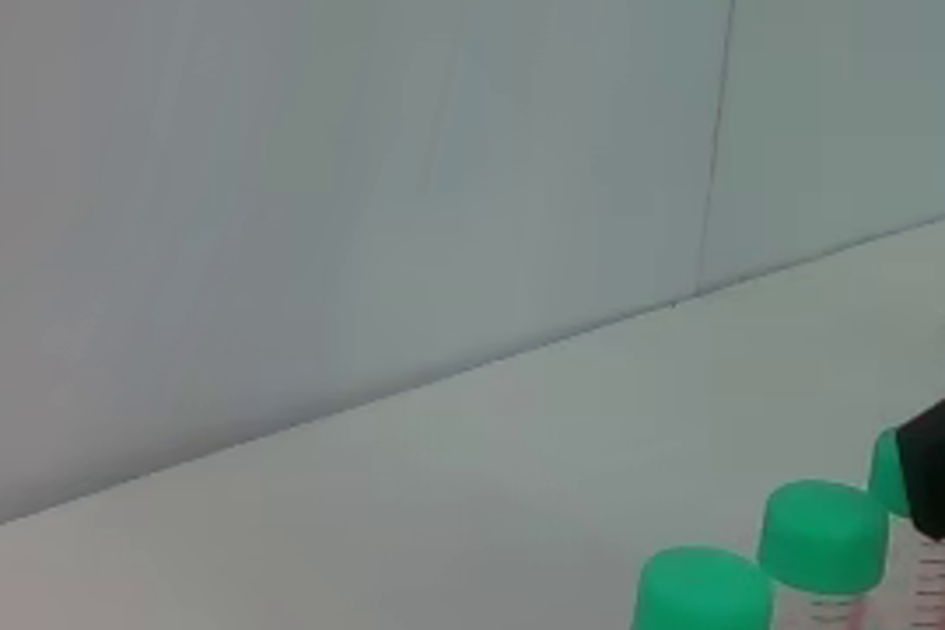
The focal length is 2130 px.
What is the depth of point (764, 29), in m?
0.770
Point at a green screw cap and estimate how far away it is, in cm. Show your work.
Location: (705, 600)
Edge pixels: (639, 600), (767, 621)
Span in pixels = √((767 - 639)² + (621 - 600)²) = 130 px
Actual span ≈ 1.9 cm
Distance = focal length × actual span / span in pixels = 2130 × 1.9 / 130 = 31.1 cm
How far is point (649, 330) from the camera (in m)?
0.742
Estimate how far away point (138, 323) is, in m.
0.588
